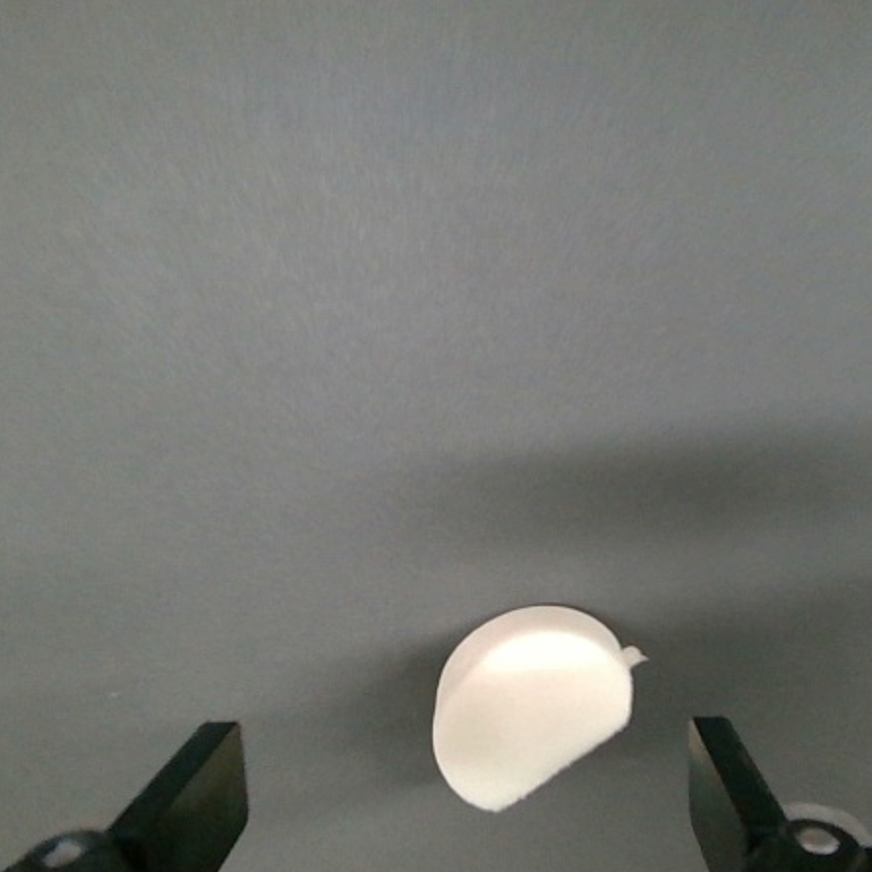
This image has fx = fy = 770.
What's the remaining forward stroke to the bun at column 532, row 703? roughly 2.7 in
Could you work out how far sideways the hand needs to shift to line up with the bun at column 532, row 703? 0.6 in to the right
